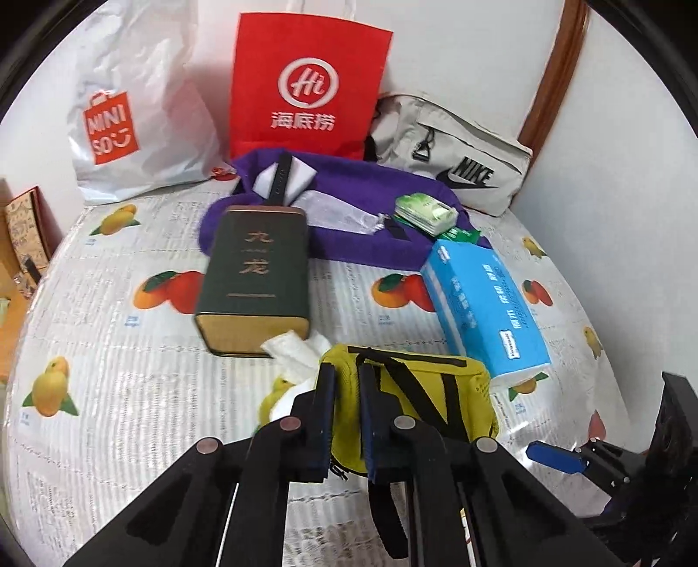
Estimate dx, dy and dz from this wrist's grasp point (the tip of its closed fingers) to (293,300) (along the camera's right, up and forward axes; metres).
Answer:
(-0.033, 0.037, 0.041)

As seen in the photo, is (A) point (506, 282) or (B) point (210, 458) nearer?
(B) point (210, 458)

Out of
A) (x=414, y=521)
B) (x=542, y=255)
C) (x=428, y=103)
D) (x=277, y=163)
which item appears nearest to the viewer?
(x=414, y=521)

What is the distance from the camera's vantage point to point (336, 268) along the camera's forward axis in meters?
0.285

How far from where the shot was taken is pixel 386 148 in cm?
42.6

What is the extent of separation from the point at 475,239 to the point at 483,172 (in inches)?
7.54

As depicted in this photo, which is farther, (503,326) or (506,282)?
(506,282)

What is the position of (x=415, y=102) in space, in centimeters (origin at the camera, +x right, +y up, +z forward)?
(11.7, 33.1, 34.1)

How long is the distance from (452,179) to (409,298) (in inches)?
11.24

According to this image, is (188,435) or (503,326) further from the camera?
(503,326)

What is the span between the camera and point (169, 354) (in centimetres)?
18.6

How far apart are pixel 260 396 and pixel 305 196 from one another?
0.848 feet

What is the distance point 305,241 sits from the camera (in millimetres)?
212

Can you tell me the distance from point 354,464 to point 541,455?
17.0cm

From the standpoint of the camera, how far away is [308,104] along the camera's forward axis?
32.0 cm

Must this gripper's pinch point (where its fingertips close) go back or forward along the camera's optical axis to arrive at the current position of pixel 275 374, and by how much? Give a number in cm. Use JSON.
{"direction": "forward", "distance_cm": 7.1}

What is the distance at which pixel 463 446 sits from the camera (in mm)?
70

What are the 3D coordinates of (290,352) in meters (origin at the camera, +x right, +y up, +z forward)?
(-0.036, -0.033, 0.174)

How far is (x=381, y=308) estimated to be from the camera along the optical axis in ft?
0.873

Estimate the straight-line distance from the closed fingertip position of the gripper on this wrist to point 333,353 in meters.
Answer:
0.011

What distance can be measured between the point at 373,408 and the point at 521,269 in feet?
1.390

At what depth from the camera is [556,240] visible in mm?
535

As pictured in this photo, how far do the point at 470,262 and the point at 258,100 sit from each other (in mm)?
365

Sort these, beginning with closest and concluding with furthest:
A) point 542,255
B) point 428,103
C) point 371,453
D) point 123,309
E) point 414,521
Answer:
point 414,521 → point 371,453 → point 123,309 → point 428,103 → point 542,255

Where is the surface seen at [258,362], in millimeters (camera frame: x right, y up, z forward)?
(-69, -48, 204)

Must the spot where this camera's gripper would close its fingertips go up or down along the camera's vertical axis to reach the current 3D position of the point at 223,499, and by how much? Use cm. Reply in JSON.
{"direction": "down", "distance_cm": 2.0}

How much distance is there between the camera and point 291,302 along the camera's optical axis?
17.1 centimetres
